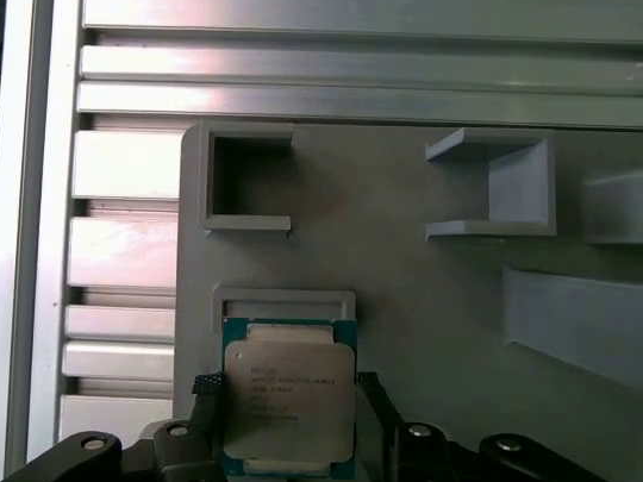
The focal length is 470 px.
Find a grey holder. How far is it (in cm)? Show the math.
Pixel: (519, 158)
Opposite edges: (489, 128), (491, 234)
Size in the image = √((491 - 489)² + (234 - 128)²) = 106 px
Actual size ≈ 3.8 cm
Depth = focal length · actual size / size in the image = 470 · 3.8 / 106 = 16.8 cm
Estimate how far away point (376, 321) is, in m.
0.202
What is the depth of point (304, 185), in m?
0.206
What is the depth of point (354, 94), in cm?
21.6
